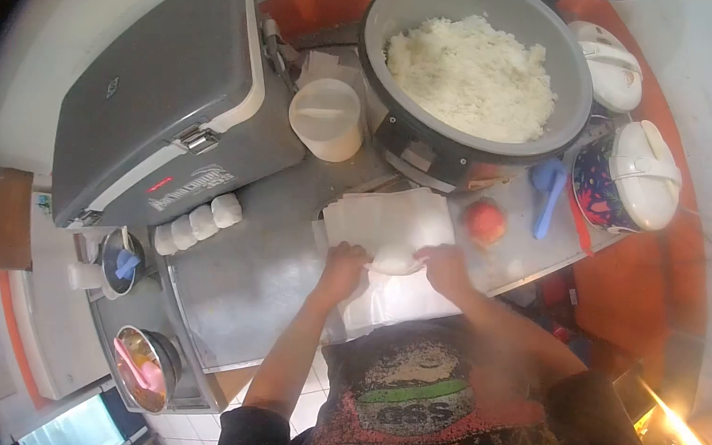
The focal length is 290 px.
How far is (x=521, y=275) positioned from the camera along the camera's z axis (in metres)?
0.596

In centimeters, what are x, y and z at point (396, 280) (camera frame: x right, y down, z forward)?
(8.8, 12.6, 61.4)

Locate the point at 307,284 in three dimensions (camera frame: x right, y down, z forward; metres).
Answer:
(-0.112, 0.140, 0.647)

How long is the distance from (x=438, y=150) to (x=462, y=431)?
0.311 metres

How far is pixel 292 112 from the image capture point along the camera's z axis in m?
0.507

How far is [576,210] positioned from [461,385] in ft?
1.990

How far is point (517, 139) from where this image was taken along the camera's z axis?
41.4 cm

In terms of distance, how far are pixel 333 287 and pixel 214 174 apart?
1.017ft

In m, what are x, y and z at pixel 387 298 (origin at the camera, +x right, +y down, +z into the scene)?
(0.068, 0.166, 0.613)

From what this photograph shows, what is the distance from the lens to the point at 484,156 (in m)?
0.329

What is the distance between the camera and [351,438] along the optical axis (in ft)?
0.709

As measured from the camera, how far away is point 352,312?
614 mm

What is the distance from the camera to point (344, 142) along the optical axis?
1.803 ft

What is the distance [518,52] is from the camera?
16.06 inches

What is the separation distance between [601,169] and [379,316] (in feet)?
1.990

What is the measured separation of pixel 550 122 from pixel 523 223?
28.3 centimetres

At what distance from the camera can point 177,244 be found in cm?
66.2

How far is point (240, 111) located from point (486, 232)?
0.523 metres
